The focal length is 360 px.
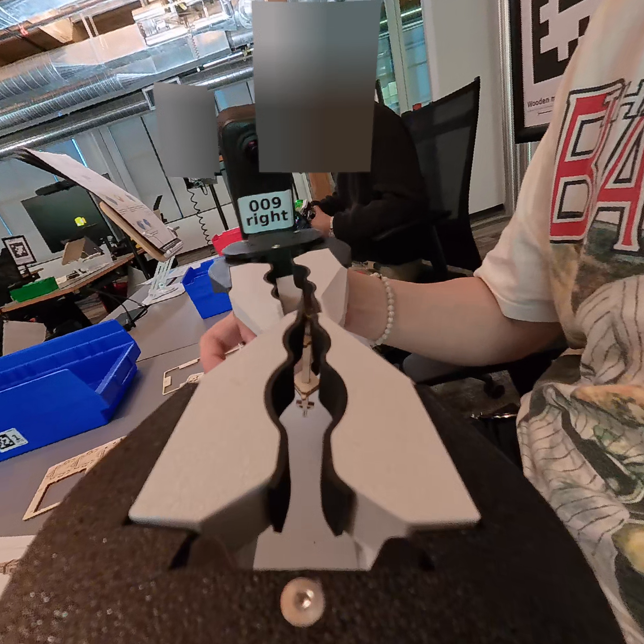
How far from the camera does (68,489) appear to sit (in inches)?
15.19

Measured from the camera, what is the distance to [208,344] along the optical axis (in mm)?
250

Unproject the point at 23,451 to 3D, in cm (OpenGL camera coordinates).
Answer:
(-43.3, -18.9, -48.6)

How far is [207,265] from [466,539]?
41.96 inches

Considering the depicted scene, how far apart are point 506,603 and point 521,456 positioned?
0.30m

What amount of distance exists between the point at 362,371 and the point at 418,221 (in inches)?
40.99

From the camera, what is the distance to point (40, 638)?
0.04 m

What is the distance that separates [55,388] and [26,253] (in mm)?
4613

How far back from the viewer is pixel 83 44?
4662 millimetres

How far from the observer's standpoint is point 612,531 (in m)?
0.19

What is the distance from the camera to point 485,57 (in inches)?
138.77

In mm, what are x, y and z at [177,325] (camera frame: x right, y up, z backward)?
(-361, -15, -877)

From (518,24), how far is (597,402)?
681 millimetres

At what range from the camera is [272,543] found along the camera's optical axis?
10.26 inches

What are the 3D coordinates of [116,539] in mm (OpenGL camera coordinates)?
(-35, -37, -56)

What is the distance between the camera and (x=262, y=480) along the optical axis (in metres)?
0.07

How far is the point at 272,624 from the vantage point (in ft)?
0.14
